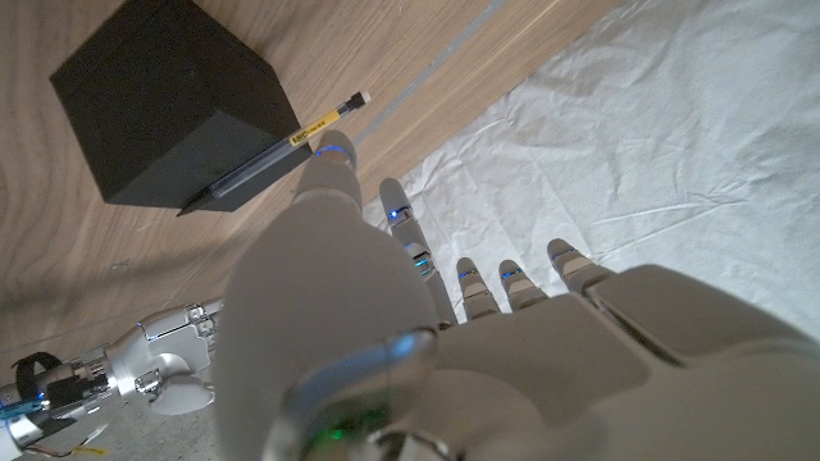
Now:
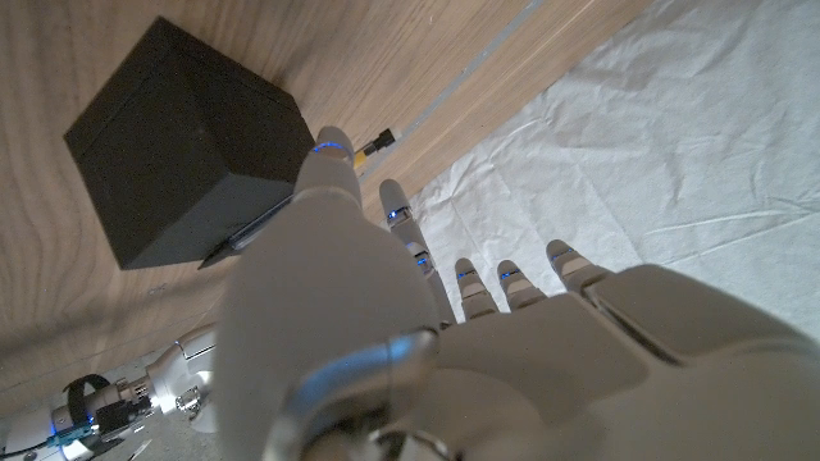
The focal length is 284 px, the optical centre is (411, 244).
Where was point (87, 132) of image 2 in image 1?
[77, 72]
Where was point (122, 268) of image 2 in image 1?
[104, 200]
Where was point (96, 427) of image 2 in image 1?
[47, 402]
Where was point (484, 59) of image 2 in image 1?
[450, 54]
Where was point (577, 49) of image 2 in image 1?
[534, 56]
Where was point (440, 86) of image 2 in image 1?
[410, 75]
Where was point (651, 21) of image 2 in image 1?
[595, 37]
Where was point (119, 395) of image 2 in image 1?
[73, 372]
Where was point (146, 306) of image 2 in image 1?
[106, 285]
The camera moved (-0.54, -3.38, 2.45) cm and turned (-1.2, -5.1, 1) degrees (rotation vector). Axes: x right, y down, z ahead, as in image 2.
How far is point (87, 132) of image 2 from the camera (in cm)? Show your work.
In image 1: (77, 72)
Lens distortion: small, but non-square pixels can throw off triangulation
Depth ≈ 14.3 cm
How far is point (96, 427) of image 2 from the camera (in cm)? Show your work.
In image 1: (47, 402)
Lens distortion: small, but non-square pixels can throw off triangulation
Depth ≈ 35.0 cm
